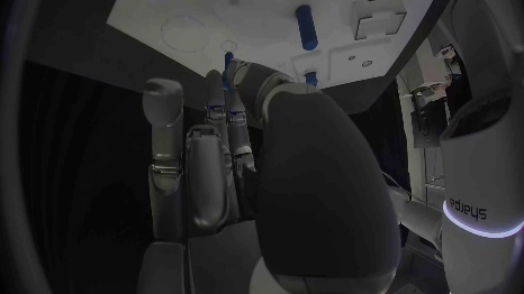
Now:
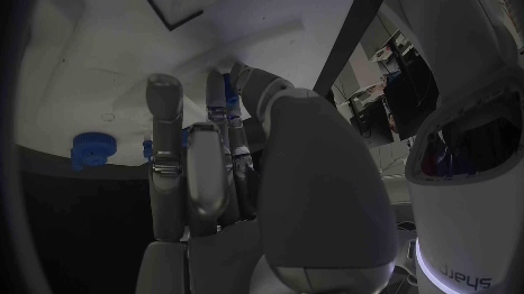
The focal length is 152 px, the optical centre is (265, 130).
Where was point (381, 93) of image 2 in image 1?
[444, 94]
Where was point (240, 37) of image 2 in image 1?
[364, 43]
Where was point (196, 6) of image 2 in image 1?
[364, 36]
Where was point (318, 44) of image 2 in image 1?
[394, 49]
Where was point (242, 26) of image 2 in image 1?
[367, 39]
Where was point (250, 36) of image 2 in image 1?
[368, 43]
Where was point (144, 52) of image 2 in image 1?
[328, 39]
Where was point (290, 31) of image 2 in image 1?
[384, 44]
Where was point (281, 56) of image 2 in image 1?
[377, 53]
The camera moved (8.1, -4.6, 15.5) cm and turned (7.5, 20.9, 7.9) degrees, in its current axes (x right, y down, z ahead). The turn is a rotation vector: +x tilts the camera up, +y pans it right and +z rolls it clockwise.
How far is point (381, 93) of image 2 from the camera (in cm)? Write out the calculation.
Match in image 1: (444, 94)
Lens distortion: too large to triangulate
Depth ≈ 150.1 cm
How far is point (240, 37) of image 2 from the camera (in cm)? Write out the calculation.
Match in image 1: (364, 43)
Lens distortion: too large to triangulate
Depth ≈ 10.2 cm
